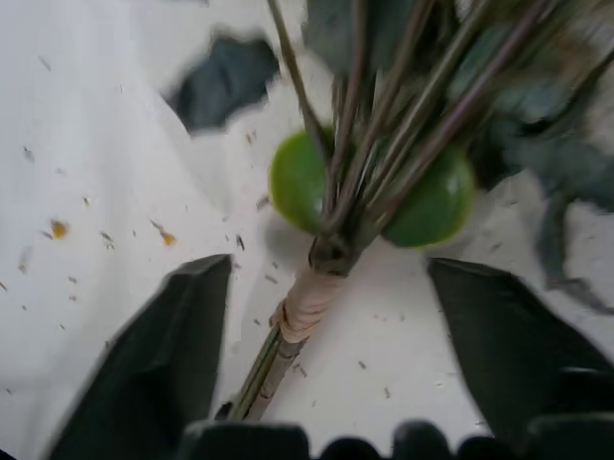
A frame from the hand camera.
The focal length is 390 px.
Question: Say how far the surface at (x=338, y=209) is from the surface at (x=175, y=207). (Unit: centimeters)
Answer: ~6.4cm

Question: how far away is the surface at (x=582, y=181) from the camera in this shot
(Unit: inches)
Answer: ~3.4in

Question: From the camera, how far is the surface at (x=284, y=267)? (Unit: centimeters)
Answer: ~13.0cm

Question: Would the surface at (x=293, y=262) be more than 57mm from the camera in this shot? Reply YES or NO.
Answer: YES

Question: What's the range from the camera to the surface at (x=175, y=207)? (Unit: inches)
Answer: ~5.1in

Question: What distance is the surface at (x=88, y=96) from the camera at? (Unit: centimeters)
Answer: ~12.0cm

